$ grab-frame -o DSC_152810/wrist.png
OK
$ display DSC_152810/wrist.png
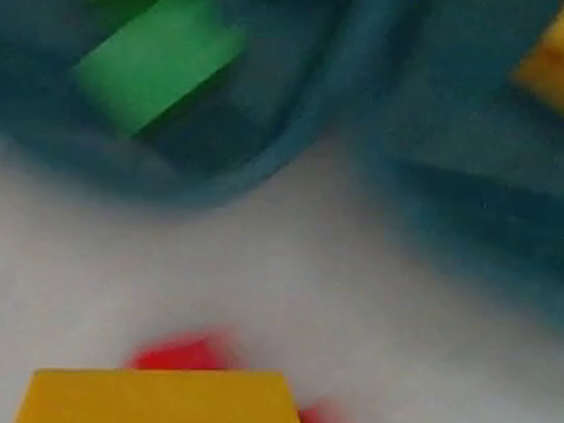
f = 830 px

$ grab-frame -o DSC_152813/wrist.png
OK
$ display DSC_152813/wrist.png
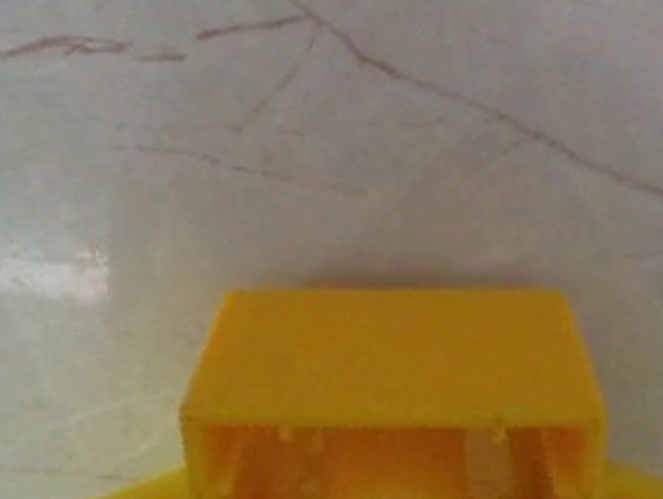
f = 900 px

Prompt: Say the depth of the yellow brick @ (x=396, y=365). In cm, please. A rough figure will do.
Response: 7

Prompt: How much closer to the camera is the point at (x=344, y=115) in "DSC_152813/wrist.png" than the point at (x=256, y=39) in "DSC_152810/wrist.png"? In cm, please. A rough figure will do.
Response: 20

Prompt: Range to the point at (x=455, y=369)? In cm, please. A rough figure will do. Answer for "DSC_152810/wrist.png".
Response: 27

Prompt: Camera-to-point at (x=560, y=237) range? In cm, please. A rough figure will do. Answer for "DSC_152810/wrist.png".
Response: 28

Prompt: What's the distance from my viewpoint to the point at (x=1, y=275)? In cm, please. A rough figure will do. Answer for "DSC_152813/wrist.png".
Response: 9

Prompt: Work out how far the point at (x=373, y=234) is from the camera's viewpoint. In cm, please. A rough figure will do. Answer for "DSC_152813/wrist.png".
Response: 9

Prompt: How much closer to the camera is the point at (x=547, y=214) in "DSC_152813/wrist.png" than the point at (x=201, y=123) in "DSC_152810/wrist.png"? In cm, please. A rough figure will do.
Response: 19

